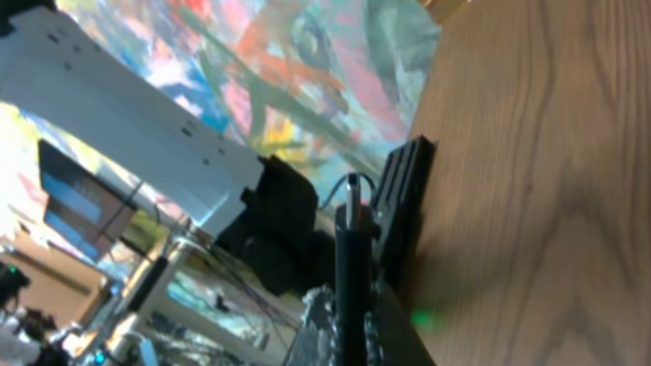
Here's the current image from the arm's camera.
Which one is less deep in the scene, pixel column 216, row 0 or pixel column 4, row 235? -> pixel column 216, row 0
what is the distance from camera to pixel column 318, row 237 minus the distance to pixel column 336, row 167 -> -89.4 cm
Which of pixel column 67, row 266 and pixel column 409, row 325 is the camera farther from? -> pixel column 67, row 266
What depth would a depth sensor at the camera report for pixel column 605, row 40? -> 36.8 cm
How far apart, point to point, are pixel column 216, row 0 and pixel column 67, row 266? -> 308.1 cm
